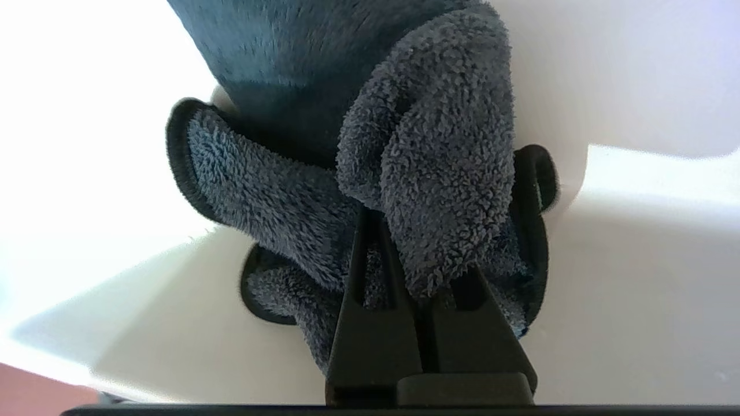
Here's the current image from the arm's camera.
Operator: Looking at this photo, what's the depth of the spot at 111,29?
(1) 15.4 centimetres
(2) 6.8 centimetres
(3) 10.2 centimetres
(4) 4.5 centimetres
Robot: 1
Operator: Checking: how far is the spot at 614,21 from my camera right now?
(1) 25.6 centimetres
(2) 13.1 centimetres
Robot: 2
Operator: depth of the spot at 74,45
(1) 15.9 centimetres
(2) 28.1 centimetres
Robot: 1
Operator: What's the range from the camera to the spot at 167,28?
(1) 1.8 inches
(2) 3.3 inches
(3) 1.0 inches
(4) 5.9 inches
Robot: 4
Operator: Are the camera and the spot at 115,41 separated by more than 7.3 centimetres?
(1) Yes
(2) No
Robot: 1
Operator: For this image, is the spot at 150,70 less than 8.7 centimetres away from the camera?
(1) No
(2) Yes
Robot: 1
